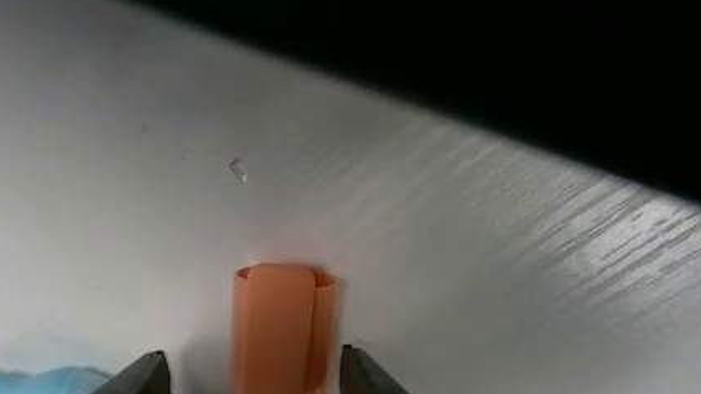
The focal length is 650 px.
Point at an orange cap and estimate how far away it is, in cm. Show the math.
Location: (282, 302)
Edge pixels: (234, 347), (329, 355)
Size in the image = √((329 − 234)² + (355 − 347)²) = 95 px
Real size ≈ 2.1 cm
Depth = focal length × real size / size in the image = 650 × 2.1 / 95 = 14.4 cm
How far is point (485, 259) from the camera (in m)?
0.148
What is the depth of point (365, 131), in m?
0.143
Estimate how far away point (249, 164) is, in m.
0.148
